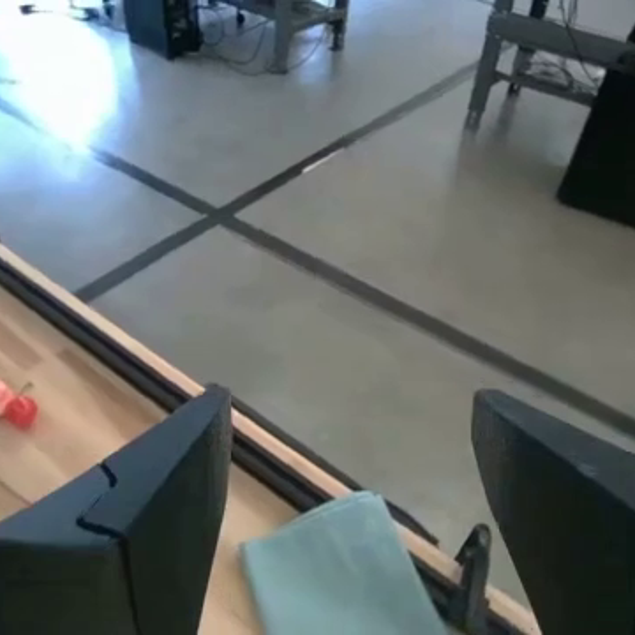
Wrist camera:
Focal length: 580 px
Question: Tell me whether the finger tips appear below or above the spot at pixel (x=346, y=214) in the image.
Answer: below

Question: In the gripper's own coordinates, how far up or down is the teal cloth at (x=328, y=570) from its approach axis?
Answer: down: 261 mm

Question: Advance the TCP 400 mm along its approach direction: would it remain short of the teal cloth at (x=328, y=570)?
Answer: nope

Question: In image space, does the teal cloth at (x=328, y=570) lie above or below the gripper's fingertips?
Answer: below

